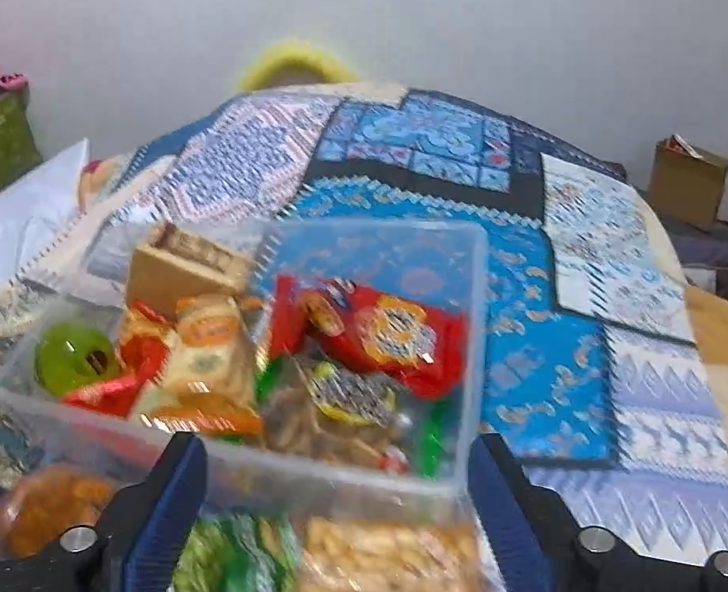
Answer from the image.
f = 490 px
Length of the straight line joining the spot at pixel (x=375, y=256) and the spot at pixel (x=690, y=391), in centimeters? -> 22.7 cm
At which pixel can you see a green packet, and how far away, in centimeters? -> (x=238, y=559), 17.2 cm
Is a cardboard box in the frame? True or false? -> True
